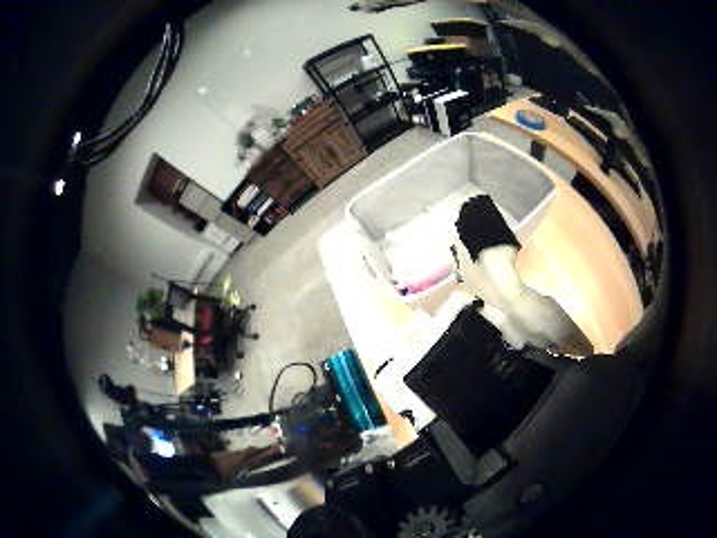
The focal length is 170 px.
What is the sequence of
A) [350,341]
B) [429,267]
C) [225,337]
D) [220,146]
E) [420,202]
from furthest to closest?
[225,337] > [220,146] > [350,341] > [420,202] > [429,267]

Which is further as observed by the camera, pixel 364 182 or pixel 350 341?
pixel 364 182

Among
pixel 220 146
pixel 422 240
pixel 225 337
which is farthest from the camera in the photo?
pixel 225 337

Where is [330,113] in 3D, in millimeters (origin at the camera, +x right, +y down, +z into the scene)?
(-298, -1661, 1448)

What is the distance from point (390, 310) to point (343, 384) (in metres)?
0.263

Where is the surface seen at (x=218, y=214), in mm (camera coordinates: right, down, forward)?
(-2059, -746, 2001)

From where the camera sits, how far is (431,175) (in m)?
0.335

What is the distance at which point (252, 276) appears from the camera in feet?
7.133

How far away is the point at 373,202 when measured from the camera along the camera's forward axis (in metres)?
0.347

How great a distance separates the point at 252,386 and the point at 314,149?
109.80 inches

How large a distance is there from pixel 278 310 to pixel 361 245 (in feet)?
5.502

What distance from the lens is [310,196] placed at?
88.39 inches

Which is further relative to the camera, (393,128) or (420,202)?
(393,128)

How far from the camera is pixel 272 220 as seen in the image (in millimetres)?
2391

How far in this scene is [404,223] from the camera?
1.375 ft

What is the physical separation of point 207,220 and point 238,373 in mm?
2369

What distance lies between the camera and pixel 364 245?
28.1 centimetres

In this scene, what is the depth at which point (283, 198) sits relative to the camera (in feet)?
6.870

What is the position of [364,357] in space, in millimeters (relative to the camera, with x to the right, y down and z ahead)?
(15, 212, 356)

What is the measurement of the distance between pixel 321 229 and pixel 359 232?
1570 mm

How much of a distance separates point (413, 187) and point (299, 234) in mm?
1854

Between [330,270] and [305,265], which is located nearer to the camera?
[330,270]

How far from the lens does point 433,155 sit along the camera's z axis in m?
0.297
